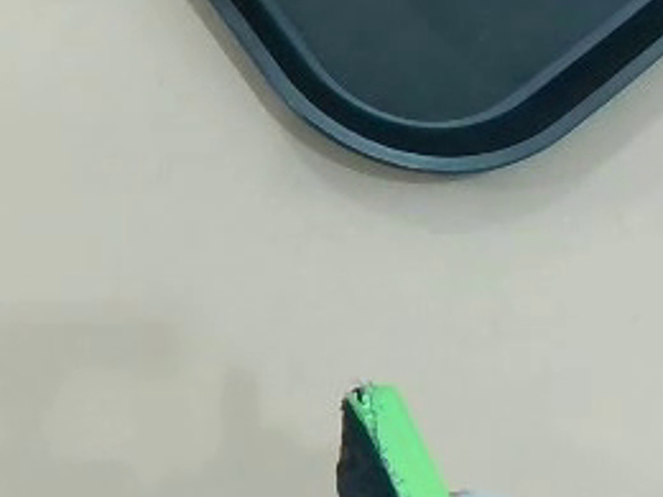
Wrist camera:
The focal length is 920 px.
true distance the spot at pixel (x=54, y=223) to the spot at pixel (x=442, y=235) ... 10.6 centimeters
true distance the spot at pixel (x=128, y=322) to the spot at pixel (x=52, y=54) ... 7.7 centimeters
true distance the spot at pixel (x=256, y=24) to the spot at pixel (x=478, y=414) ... 12.4 centimeters
